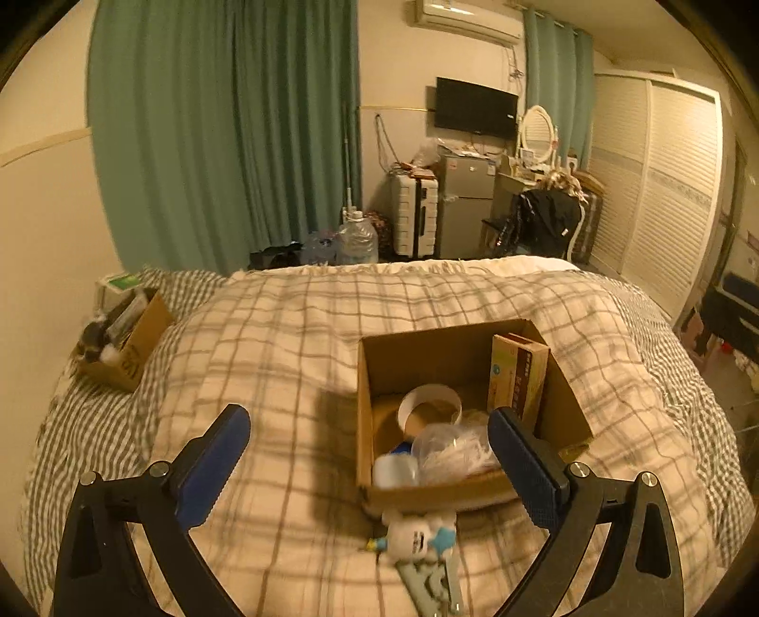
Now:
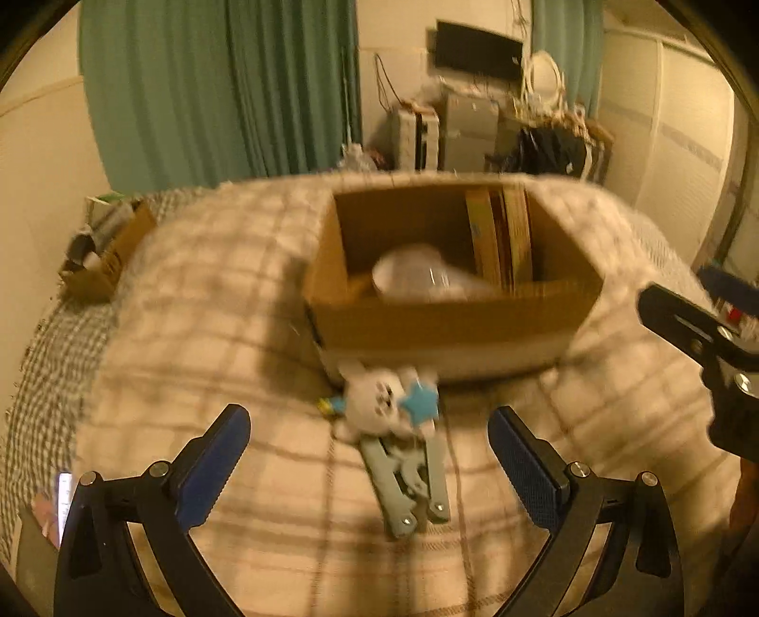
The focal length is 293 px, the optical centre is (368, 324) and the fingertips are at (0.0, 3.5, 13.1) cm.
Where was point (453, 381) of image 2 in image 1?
[465, 511]
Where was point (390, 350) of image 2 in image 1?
[421, 503]
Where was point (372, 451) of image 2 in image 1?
[407, 571]
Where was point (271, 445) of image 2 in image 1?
[331, 577]
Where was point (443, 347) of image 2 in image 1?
[461, 500]
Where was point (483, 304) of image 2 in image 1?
[493, 479]
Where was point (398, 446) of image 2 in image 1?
[425, 564]
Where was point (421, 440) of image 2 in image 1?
[442, 561]
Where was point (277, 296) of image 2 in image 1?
[314, 435]
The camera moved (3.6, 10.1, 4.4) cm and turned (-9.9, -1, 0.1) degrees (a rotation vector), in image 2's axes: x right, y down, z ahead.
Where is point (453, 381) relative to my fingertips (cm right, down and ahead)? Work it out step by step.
Match in image 1: (465, 511)
Lens distortion: too large to triangulate
Depth by eye ≈ 23.0 cm
Right of the camera ≈ 7.0 cm
Down from the camera ≈ 4.7 cm
Offset = (right, down, depth) - fingertips = (7.0, 4.7, 23.0) - (0.0, 3.5, 13.1) = (7.0, 1.2, 9.9) cm
If I closed now, would that point be between the fingertips? no
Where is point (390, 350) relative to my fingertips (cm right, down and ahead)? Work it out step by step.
Match in image 1: (421, 503)
Lens distortion: too large to triangulate
Depth by eye ≈ 19.6 cm
Right of the camera = (x - centre x) · depth / focal length = (390 - 368) · 19.6 / 293 = 1.5 cm
Down from the camera = (y - centre y) · depth / focal length = (350 - 324) · 19.6 / 293 = 1.7 cm
Offset = (right, down, depth) - fingertips = (1.5, 1.7, 19.6) - (0.0, 3.5, 13.1) = (1.5, -1.8, 6.5) cm
If I closed now, would that point be between the fingertips? no
